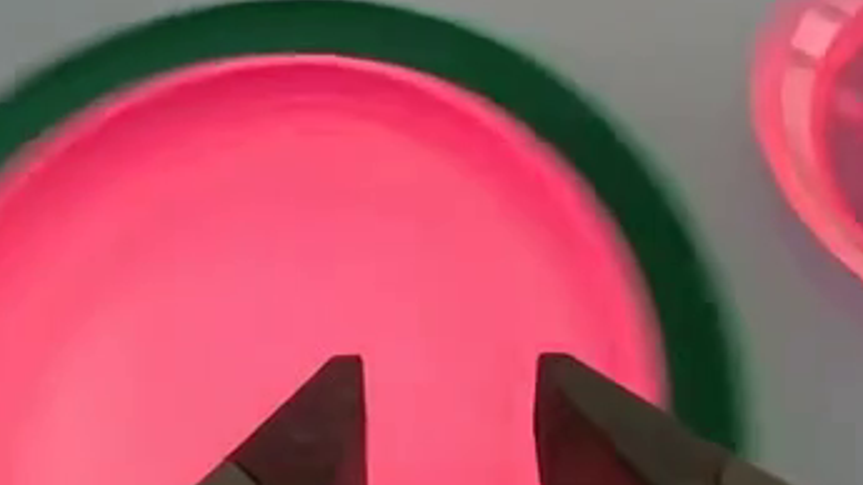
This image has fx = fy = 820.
How far do I need to slide sideways to line up with the hot pink plate at pixel x=288, y=211?
[A] left by 3.6 cm
[B] right by 3.6 cm
Answer: A
What is the remaining forward travel for the fingers to reach the hot pink plate at pixel x=288, y=211?
[A] 19.0 cm
[B] 12.2 cm
Answer: B
